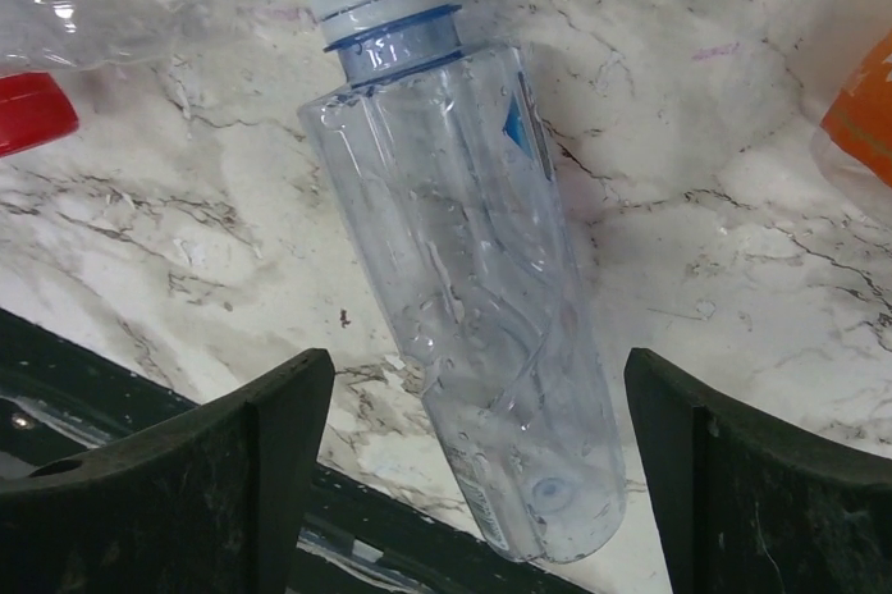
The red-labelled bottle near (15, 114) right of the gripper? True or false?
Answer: false
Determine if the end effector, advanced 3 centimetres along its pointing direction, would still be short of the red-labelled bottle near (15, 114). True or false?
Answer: true
